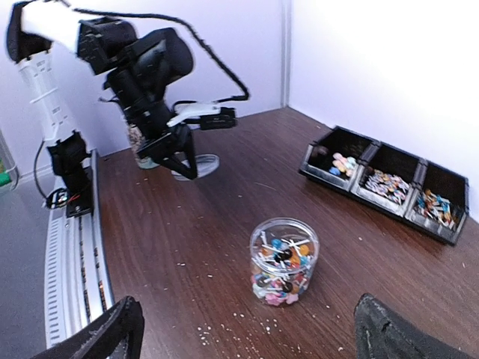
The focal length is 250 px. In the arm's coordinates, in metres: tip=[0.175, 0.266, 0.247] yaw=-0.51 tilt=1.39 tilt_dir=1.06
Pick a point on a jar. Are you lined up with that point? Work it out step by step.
Jar: at (283, 243)
Spot straight below the gripper: below the picture
Error right in the picture ≈ 0.048 m
Error up in the picture ≈ 0.186 m
Picture right, in the arm's axes = (cos(yaw), sin(yaw)) = (cos(-0.51), sin(-0.51)) = (0.873, -0.488)
Picture up, in the arm's axes = (-sin(yaw), cos(yaw)) = (0.488, 0.873)
Move = error right · picture right + error up · picture up = 0.048 · (0.873, -0.488) + 0.186 · (0.488, 0.873) = (0.133, 0.139) m
New position = tip + move = (0.175, 0.266) + (0.133, 0.139) = (0.308, 0.405) m
Length of the move = √(0.133² + 0.139²) = 0.192 m
Lined up (within 0.02 m)? 0.192 ≥ 0.02, so no
